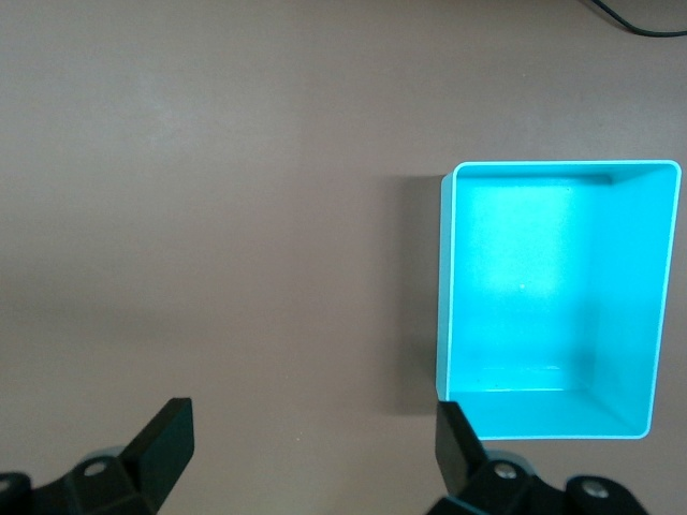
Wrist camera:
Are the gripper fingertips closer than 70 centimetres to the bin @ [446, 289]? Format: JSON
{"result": true}
